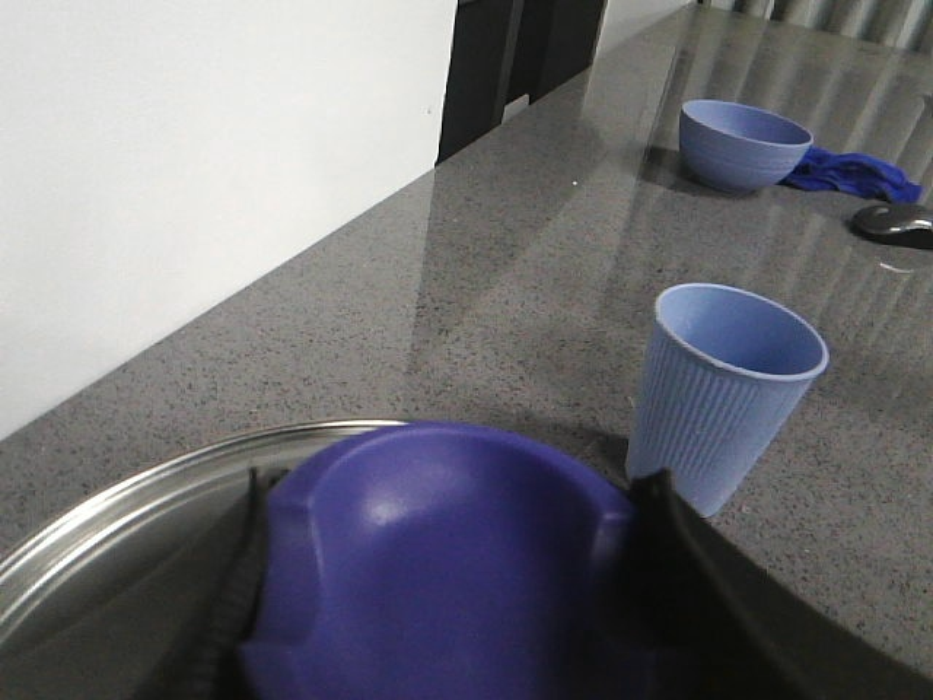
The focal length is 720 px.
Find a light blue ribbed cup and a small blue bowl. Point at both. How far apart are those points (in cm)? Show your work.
Light blue ribbed cup: at (694, 429), depth ~ 34.9 cm
Small blue bowl: at (739, 149), depth ~ 77.7 cm
Gap across the image ~ 29.9 cm
Depth gap = 77.7 - 34.9 = 42.8 cm
Distance = sqrt(gap across the image**2 + depth gap**2) = sqrt(29.9**2 + 42.8**2) = 52.2 cm
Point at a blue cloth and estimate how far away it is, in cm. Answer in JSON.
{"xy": [863, 175], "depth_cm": 89.1}
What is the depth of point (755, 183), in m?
0.807
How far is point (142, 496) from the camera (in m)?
0.245
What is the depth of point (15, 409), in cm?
35.2
